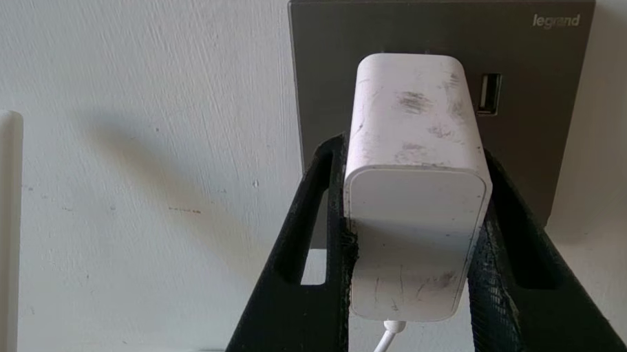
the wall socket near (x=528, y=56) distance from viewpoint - 12.1 cm
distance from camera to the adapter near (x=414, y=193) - 8.8 cm
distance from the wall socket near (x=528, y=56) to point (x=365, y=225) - 7.2 cm
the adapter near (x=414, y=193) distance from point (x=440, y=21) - 5.9 cm
